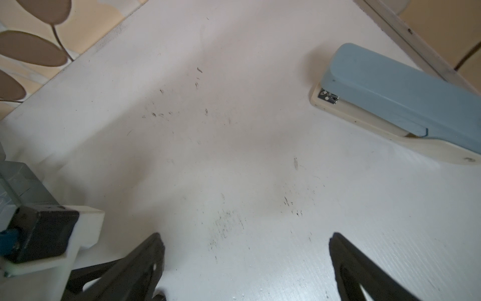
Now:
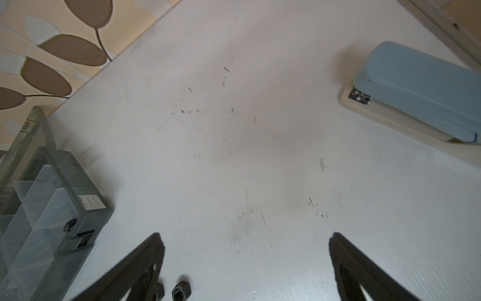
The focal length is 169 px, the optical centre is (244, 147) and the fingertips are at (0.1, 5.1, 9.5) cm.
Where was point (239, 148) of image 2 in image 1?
[214, 151]
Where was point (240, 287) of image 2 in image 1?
[219, 294]
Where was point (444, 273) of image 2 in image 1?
[407, 258]
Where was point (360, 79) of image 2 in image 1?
[326, 79]
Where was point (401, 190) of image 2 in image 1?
[368, 184]
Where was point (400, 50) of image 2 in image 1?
[359, 52]
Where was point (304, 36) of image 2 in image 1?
[275, 37]
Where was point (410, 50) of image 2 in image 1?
[368, 52]
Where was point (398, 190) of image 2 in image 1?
[366, 185]
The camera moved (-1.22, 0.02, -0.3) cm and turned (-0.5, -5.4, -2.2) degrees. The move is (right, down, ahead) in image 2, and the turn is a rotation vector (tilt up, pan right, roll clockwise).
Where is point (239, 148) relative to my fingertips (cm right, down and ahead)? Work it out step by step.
Match in image 1: (214, 151)
Lens distortion: small
Corrected for the turn = (214, 151) rotated by (0.5, 5.4, 2.2) degrees = (230, 149)
Parallax in x = 230 − 239 = -9 px, too small to triangulate
Depth ≈ 23.8 cm
Right of the camera = (x − centre x) × depth ÷ focal length = (239 − 244) × 23.8 ÷ 169 = -0.7 cm
Down from the camera = (y − centre y) × depth ÷ focal length = (148 − 147) × 23.8 ÷ 169 = 0.1 cm
From the fingertips = (right, down, depth) − fingertips = (-0.7, 0.1, 23.8) − (0.1, 5.1, 9.5) = (-0.8, -5.0, 14.3) cm
Between the fingers? no
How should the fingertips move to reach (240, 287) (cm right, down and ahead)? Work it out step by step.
Match in image 1: (219, 294)
Lens distortion: small
Corrected for the turn = (219, 294) rotated by (0.5, 5.4, 2.2) degrees = (230, 289)
Parallax in x = 230 − 240 = -10 px
Pixels from centre = 230 − 244 = -14 px
Depth = (focal length × move right − pixels from centre × move ahead) ÷ parallax = (169 × (-1.22) − (-14) × (-0.3)) ÷ (-10) = (-206.18 − 4.2) ÷ (-10) = -210.38 ÷ (-10) = 21.0 cm
Right of the camera ≈ -0.5 cm
Down from the camera ≈ 16.3 cm
From the fingertips = (right, down, depth) − fingertips = (-0.5, 16.3, 21.0) − (0.1, 5.1, 9.5) = (-0.6, 11.2, 11.5) cm
Between the fingers? no
